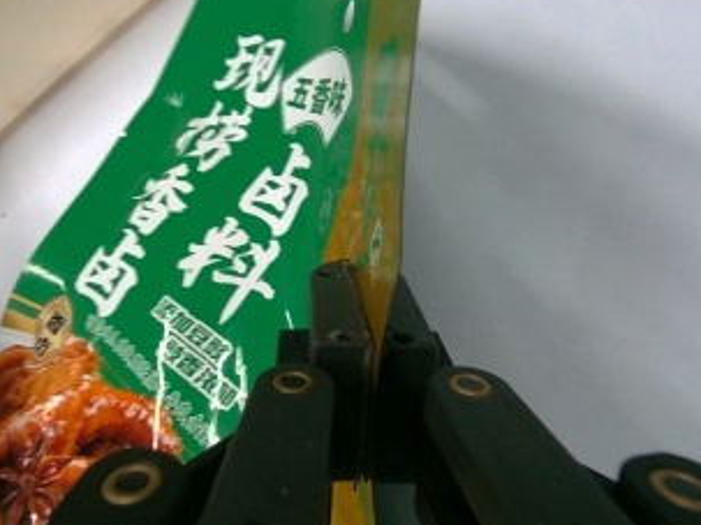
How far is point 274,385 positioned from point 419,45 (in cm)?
12.6

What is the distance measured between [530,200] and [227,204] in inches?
3.23

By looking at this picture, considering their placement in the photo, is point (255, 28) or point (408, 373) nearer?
point (408, 373)

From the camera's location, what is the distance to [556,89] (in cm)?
13.9

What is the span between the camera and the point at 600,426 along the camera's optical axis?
111 millimetres

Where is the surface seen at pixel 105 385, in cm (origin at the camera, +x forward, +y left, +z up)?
(13.7, 7.0, -3.5)

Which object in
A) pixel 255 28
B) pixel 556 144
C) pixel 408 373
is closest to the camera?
pixel 408 373

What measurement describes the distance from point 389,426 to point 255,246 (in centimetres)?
7.3

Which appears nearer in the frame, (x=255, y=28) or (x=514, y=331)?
(x=514, y=331)

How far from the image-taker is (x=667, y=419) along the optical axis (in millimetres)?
108

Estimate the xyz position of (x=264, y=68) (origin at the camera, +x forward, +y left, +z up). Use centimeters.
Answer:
(15.6, 2.7, 6.1)

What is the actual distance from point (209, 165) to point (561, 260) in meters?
0.101

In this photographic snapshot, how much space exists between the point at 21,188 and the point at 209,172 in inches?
4.11

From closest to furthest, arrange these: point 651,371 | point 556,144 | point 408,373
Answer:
point 408,373
point 651,371
point 556,144

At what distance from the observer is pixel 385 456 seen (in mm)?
81

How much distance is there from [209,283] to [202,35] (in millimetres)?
91

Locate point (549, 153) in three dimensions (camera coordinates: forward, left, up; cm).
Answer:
(13.4, -5.0, 2.8)

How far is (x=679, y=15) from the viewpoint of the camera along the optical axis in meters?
0.136

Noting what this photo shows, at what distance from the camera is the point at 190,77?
0.167 m

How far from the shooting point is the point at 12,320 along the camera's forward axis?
0.526 ft

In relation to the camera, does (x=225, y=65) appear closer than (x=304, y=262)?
No

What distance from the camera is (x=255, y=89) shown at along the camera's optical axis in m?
0.155

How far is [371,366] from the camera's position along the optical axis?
0.078 m
